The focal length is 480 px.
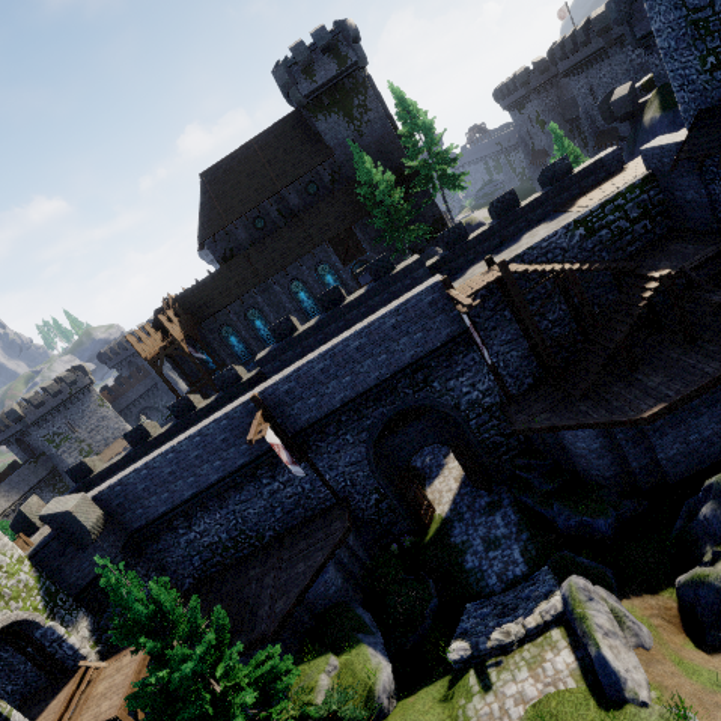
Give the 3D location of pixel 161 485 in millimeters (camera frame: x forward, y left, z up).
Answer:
(22817, 9323, -5870)

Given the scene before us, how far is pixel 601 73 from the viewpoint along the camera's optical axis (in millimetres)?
50447

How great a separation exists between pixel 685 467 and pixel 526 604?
878 cm

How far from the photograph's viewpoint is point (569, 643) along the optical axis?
515 inches

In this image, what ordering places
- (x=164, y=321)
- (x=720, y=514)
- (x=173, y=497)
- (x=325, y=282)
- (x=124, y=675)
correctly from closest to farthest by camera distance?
(x=720, y=514), (x=124, y=675), (x=173, y=497), (x=164, y=321), (x=325, y=282)

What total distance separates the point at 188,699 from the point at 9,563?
10713 millimetres

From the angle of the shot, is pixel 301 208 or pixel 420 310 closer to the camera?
pixel 420 310

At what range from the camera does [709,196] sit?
60.4 feet

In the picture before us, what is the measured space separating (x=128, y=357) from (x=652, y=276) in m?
78.1

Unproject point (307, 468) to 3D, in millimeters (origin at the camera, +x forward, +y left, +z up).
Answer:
(23578, 2572, -5306)

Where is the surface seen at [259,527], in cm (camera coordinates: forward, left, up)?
(2437, 509, -844)

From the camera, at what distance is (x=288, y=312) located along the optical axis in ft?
152

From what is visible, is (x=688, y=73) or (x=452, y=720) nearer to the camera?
(x=452, y=720)

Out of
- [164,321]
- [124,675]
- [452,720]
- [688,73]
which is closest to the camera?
[452,720]

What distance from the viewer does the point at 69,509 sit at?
20.5m

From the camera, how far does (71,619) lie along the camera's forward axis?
19840 millimetres

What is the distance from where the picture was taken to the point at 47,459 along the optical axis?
63.9 metres

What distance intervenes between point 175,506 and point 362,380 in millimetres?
10826

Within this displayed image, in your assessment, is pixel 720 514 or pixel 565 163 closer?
pixel 720 514

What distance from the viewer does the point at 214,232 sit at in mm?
46211

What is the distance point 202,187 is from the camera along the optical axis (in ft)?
156

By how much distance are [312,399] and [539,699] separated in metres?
13.9

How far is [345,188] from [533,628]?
39.3 metres
